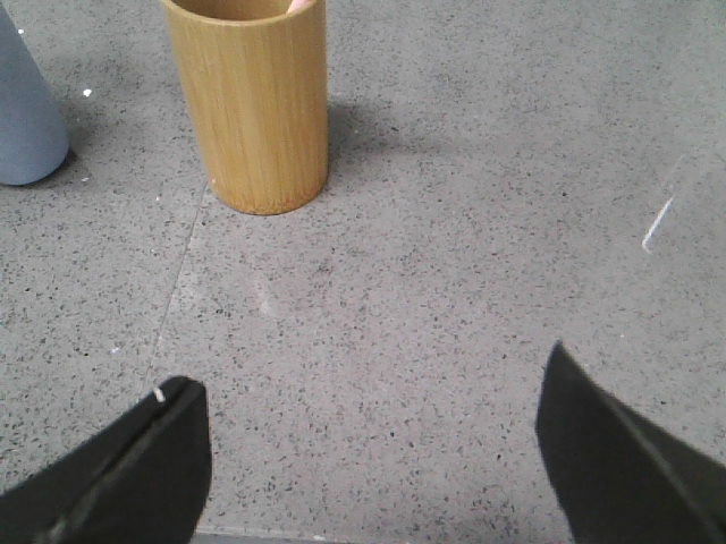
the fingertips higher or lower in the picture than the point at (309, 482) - Higher.
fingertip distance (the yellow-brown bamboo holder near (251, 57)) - 20 centimeters.
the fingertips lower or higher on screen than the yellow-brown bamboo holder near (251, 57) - Lower.
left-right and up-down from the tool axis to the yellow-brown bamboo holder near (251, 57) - Left: 5 centimeters, up: 7 centimeters.
